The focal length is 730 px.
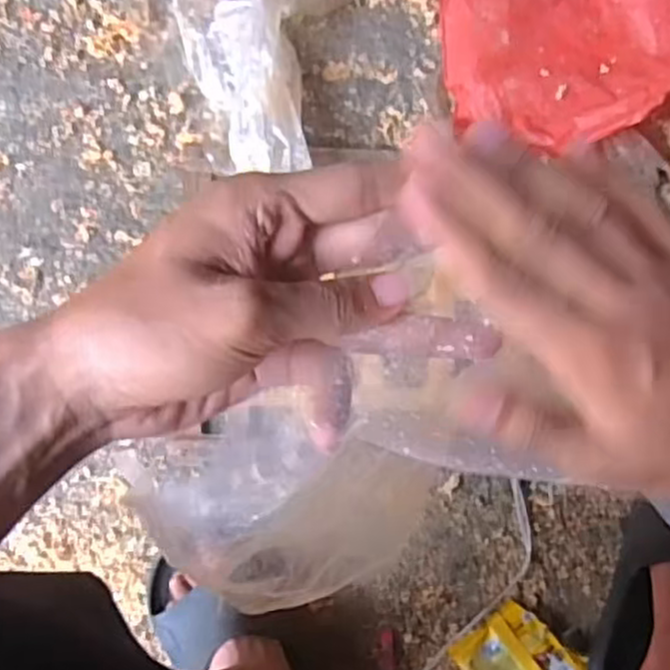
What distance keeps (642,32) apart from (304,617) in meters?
0.716

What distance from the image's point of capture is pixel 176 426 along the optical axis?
0.288m

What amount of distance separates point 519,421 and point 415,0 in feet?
2.342

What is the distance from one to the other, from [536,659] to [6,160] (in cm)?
76.4

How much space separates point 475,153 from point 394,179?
35 mm

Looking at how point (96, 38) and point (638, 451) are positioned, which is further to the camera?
point (96, 38)

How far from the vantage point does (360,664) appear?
71.7 cm

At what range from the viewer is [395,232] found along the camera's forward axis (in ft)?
0.912

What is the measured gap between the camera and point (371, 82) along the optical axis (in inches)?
33.07

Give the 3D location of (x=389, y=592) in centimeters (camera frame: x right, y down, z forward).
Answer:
(5.7, 26.9, 72.9)

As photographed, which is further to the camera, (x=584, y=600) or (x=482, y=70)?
(x=482, y=70)

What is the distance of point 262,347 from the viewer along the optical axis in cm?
25.5

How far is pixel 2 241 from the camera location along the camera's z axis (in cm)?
82.7

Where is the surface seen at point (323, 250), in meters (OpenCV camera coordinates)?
(-0.003, -0.031, 0.283)

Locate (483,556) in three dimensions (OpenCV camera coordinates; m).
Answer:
(0.156, 0.233, 0.729)

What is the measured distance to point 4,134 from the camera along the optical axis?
2.784ft

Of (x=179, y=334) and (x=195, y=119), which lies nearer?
(x=179, y=334)

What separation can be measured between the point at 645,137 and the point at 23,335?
734 mm

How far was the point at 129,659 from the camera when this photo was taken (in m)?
0.413

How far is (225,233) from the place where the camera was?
264 millimetres

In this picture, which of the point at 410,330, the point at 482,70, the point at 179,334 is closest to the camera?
the point at 179,334

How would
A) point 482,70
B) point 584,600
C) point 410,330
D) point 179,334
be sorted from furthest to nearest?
point 482,70, point 584,600, point 410,330, point 179,334

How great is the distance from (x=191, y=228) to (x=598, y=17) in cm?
71.7
